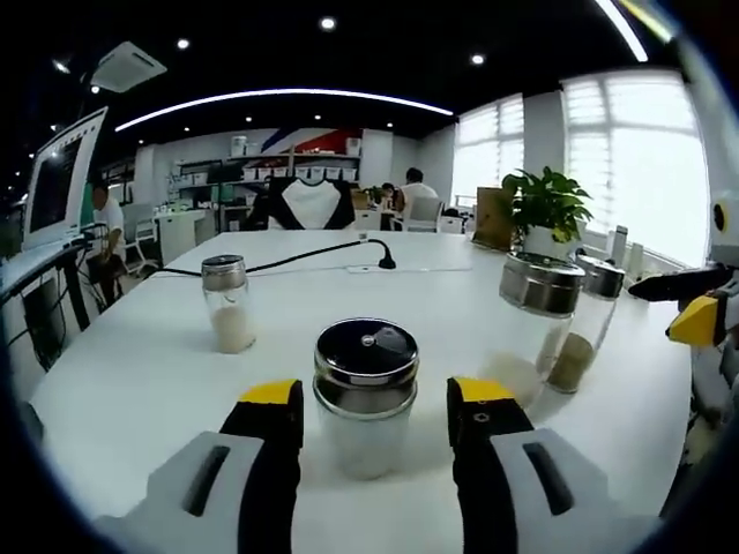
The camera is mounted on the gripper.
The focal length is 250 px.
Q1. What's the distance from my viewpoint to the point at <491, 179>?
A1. 3081 millimeters

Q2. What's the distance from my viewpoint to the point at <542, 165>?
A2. 2098 millimeters

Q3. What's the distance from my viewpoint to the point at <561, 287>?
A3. 98 millimeters

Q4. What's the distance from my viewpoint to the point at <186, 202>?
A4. 3823 millimeters

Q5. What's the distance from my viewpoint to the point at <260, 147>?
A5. 4291 millimeters

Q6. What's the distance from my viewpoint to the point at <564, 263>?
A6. 117 millimeters

